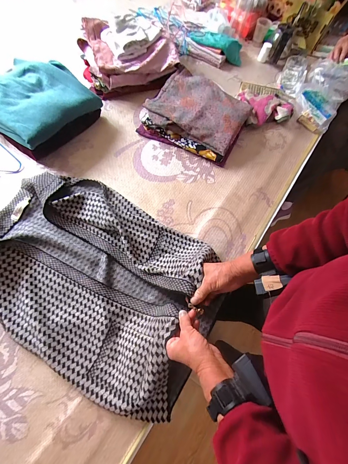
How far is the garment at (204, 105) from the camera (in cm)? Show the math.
Opposite edges: (161, 87), (236, 136)
Physical size: about 31.7 cm
Size in pixels = sqrt((236 - 161)^2 + (136 - 87)^2) = 90 px
Focal length: about 230 px
Distance from the camera = focal length * physical size / size in pixels = 230 * 31.7 / 90 = 81.0 cm
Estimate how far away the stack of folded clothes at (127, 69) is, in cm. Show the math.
Opposite edges: (82, 56), (179, 56)
Physical size: about 37.1 cm
Size in pixels = 179 - 82 = 97 px
Distance from the camera = focal length * physical size / size in pixels = 230 * 37.1 / 97 = 88.0 cm
